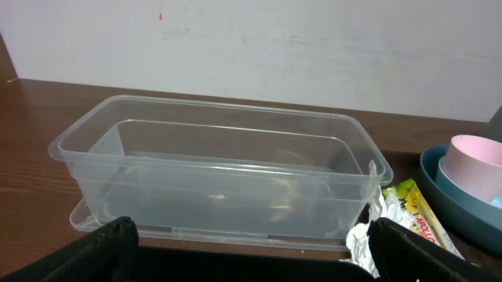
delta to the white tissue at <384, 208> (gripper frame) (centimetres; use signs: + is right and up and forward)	14.2, -11.2, 14.2
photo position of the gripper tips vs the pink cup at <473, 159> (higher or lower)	lower
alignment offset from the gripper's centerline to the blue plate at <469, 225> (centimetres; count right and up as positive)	24.6, -14.0
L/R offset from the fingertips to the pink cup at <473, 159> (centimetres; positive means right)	26.0
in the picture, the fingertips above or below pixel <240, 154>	below
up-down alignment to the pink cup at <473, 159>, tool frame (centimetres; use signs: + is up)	-7.7
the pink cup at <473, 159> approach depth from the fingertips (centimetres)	18.8
